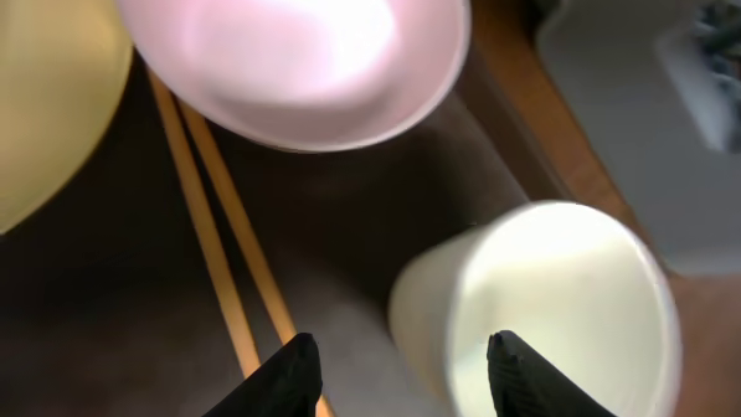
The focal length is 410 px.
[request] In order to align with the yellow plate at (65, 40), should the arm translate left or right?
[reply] left
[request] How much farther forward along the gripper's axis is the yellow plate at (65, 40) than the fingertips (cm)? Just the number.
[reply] 8.9
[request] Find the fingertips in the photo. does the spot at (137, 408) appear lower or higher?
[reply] lower
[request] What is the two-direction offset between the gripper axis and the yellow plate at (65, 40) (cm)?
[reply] left 12.3, up 6.4
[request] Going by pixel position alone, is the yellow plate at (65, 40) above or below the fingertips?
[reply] above
